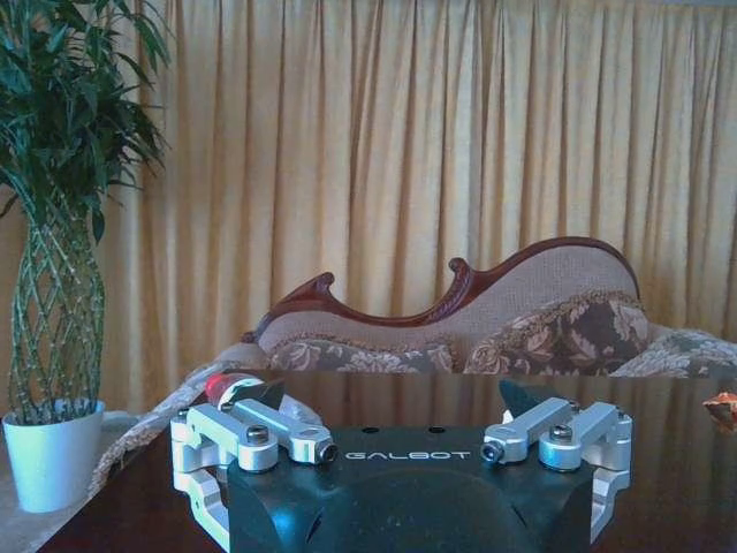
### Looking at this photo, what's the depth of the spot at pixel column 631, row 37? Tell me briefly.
Somewhere near 2.45 m.

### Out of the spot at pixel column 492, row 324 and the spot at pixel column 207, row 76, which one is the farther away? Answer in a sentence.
The spot at pixel column 207, row 76 is further away.

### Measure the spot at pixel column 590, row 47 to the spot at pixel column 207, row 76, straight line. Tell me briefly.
approx 2.05 m

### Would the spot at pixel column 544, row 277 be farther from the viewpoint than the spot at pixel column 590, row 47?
nope

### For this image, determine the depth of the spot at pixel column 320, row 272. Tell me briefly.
Looks like 2.40 m.

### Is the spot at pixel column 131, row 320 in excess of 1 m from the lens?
yep

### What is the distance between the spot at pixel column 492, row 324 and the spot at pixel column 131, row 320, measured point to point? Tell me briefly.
1.83 m

